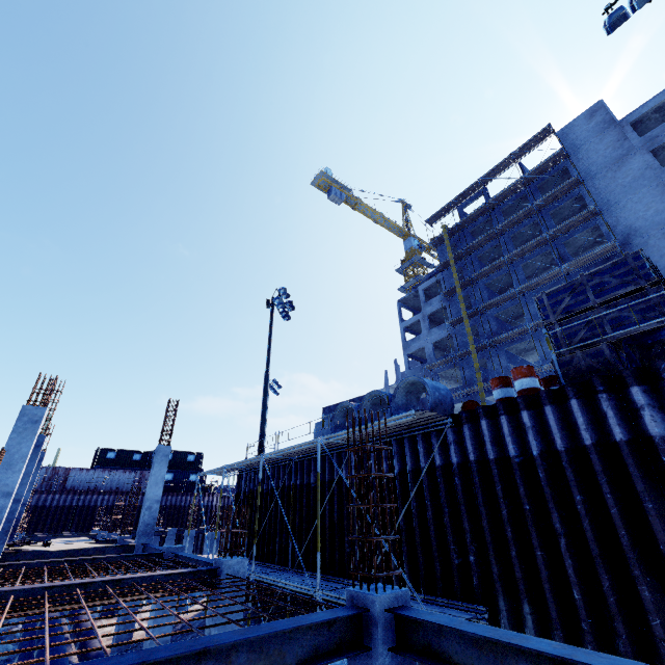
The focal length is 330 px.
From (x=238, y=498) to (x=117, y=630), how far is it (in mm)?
6432

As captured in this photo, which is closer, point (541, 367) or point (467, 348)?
point (541, 367)

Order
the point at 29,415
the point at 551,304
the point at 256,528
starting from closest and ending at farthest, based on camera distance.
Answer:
the point at 551,304, the point at 29,415, the point at 256,528

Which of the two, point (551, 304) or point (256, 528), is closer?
point (551, 304)

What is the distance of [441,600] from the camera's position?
7.66 metres

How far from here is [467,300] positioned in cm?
4066

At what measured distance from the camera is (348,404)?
1341 cm

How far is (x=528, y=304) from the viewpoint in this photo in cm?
3231

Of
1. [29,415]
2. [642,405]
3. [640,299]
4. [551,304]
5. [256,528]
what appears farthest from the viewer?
[256,528]

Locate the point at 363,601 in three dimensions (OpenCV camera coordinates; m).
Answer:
(0.39, 3.40, 4.20)

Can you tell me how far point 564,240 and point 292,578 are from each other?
3506cm

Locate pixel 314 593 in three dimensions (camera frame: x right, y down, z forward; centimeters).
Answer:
(-48, 696, 886)

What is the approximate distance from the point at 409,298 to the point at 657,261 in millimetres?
25841

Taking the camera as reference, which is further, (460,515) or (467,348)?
(467,348)

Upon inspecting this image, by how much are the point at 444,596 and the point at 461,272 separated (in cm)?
3958

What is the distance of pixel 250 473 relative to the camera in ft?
56.5

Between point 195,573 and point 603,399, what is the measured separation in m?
9.23

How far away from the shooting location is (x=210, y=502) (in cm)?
3903

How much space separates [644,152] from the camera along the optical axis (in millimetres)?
27984

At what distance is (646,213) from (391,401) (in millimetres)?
30054

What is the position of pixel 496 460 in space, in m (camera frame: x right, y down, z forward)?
(3.79, 2.97, 7.70)

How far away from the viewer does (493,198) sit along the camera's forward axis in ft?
122

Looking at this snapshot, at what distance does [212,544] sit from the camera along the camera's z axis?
20438 mm
